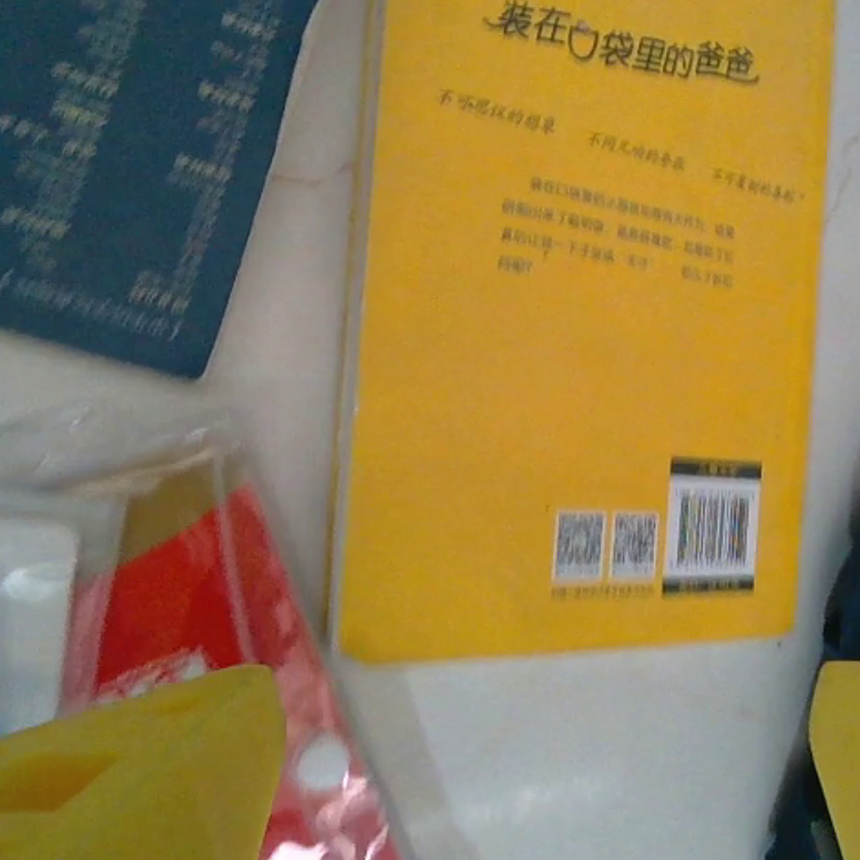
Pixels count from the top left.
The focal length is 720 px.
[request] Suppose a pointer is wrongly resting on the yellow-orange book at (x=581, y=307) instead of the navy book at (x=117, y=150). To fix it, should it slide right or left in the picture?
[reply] Left.
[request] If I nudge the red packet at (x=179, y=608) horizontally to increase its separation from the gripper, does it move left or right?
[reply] Left.
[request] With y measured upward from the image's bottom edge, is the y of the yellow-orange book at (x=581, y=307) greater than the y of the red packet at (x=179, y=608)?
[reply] Yes.
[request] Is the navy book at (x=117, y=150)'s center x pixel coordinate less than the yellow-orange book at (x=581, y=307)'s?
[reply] Yes.
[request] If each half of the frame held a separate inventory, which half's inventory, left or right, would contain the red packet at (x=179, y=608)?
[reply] Left.
